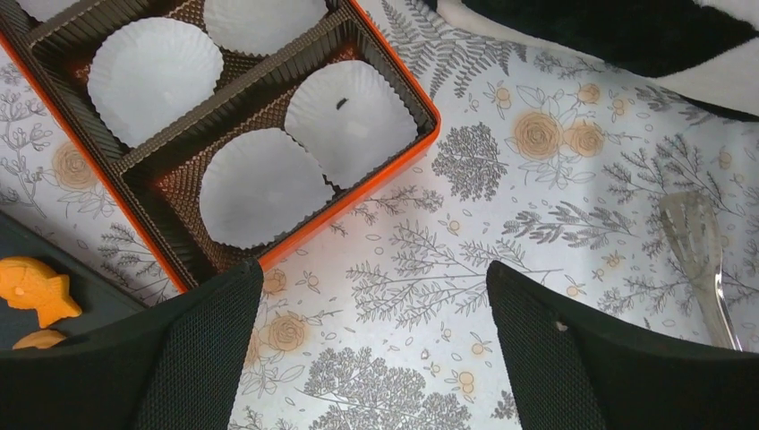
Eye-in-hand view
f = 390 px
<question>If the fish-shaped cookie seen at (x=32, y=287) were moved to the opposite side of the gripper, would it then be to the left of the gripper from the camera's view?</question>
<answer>no</answer>
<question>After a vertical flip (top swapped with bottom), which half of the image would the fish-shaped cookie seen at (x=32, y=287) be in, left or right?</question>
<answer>left</answer>
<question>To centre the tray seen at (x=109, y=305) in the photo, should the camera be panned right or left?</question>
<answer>left</answer>
